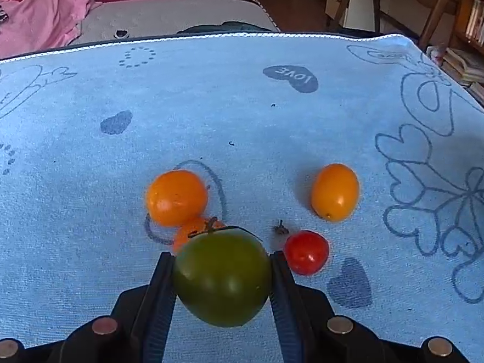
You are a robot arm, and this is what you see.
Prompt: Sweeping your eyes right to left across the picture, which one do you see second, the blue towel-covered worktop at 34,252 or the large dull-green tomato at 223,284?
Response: The blue towel-covered worktop.

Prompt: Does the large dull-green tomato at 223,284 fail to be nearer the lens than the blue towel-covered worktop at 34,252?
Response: No.

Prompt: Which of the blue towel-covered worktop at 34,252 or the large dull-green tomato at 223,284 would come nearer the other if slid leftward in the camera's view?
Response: The large dull-green tomato.

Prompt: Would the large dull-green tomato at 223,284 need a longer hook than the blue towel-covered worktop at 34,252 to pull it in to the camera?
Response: No.

